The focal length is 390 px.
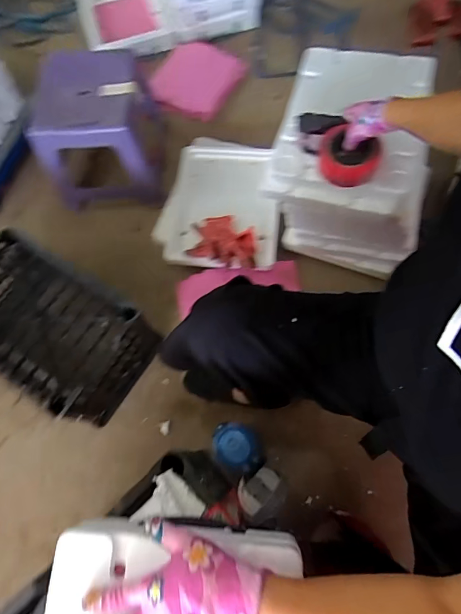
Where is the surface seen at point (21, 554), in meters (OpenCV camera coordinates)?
(-0.423, 0.502, 0.782)

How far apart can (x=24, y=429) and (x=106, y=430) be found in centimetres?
18.5

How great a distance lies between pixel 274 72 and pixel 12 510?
1379 millimetres

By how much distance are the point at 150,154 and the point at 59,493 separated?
0.84m

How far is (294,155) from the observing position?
0.76m

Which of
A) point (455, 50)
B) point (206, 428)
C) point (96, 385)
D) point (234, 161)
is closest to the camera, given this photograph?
point (96, 385)

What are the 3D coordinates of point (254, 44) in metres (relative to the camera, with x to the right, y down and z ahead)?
(0.081, -0.873, 1.284)

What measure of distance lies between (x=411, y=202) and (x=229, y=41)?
0.95 metres

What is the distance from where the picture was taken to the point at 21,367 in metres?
0.71

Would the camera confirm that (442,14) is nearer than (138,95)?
No

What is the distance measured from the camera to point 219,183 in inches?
40.47

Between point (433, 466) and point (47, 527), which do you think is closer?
point (433, 466)

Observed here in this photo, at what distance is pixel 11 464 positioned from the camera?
33.07 inches

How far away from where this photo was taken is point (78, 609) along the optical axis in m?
0.40

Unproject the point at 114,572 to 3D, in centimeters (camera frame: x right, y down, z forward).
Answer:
(-12.2, 27.9, 40.6)

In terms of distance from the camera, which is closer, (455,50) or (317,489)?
(317,489)

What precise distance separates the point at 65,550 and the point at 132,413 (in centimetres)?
46.4

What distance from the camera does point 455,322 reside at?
300 millimetres

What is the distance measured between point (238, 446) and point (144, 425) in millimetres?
329

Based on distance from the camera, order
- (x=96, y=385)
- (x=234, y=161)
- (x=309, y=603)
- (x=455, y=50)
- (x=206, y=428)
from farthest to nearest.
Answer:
1. (x=455, y=50)
2. (x=234, y=161)
3. (x=206, y=428)
4. (x=96, y=385)
5. (x=309, y=603)

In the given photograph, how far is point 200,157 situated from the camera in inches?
41.42

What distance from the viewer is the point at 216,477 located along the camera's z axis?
0.74m

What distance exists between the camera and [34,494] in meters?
0.82
